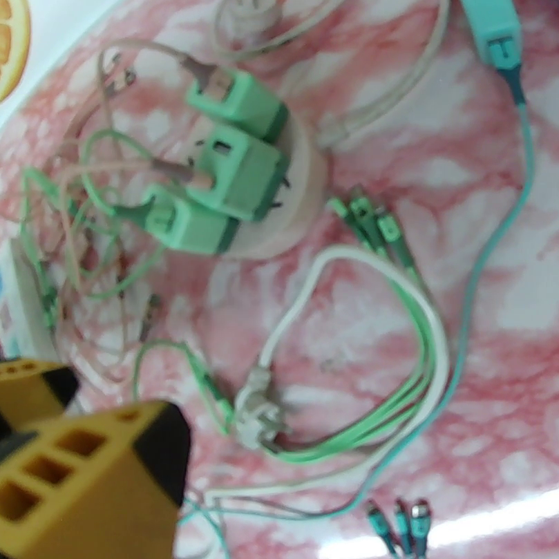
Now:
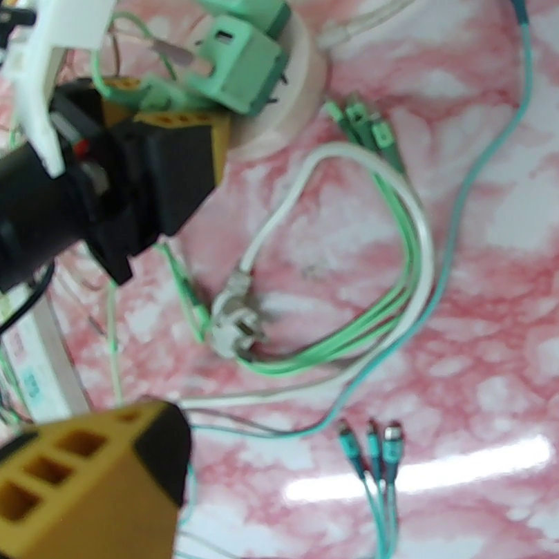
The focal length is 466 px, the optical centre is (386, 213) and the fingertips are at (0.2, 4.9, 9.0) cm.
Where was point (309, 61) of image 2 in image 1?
[309, 164]
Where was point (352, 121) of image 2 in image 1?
[357, 216]
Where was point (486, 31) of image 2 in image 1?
[484, 112]
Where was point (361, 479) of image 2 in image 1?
[391, 553]
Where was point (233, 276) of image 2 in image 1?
[253, 371]
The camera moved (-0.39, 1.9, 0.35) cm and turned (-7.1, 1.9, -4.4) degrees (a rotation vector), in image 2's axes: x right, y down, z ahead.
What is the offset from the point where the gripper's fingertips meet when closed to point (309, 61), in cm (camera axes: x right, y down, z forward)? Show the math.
In image 1: (309, 164)
Lens distortion: too large to triangulate
Estimated depth ~ 23.9 cm
Right of the camera ~ -4.2 cm
Down from the camera ~ -8.2 cm
Offset = (right, down, depth) - fingertips = (-4.2, -8.2, 23.9) - (0.2, 4.9, 9.0) = (-4.4, -13.1, 14.9) cm
Between the fingers? no
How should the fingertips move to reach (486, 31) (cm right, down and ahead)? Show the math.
In image 1: (484, 112)
Lens distortion: too large to triangulate
Estimated depth ~ 24.4 cm
Right of the camera ~ 5.7 cm
Down from the camera ~ -10.3 cm
Offset = (right, down, depth) - fingertips = (5.7, -10.3, 24.4) - (0.2, 4.9, 9.0) = (5.5, -15.2, 15.4) cm
Between the fingers? no
